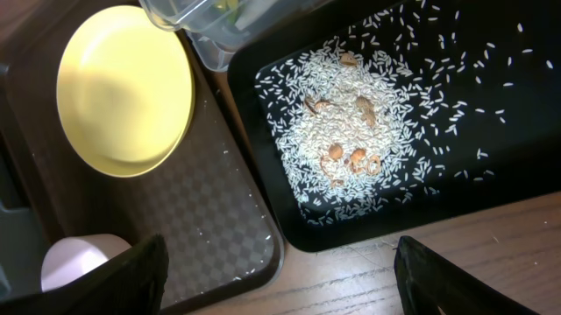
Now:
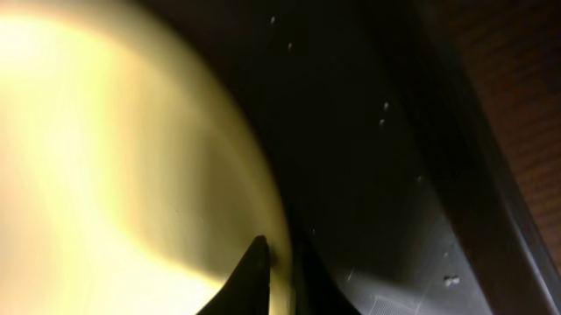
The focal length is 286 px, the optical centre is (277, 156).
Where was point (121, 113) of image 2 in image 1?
[133, 107]
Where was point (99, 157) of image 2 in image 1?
[126, 122]
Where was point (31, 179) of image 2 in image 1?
[104, 132]
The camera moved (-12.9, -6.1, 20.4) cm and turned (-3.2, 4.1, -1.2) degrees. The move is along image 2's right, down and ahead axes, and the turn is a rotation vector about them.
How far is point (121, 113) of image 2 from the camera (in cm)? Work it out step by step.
In image 1: (133, 107)
Lens distortion: small
With the camera's turn undone = (133, 107) rotated by (3.2, -4.1, 1.2) degrees = (106, 85)
Disparity in y = 85 − 113 = -28 px
Pixels from centre = 85 − 156 = -71 px
Depth = (focal length × move down − pixels from centre × move ahead) / disparity = (286 × (-6.1) − (-71) × 20.4) / (-28) = (-1744.6 − (-1448.4)) / (-28) = -296.2 / (-28) = 10.6 cm
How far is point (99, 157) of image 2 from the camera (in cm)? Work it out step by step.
In image 1: (126, 122)
Lens distortion: small
With the camera's turn undone = (126, 122) rotated by (3.2, -4.1, 1.2) degrees = (98, 100)
Disparity in y = 100 − 157 = -57 px
Pixels from centre = 100 − 156 = -56 px
Depth = (focal length × move down − pixels from centre × move ahead) / disparity = (286 × (-6.1) − (-56) × 20.4) / (-57) = (-1744.6 − (-1142.4)) / (-57) = -602.2 / (-57) = 10.6 cm
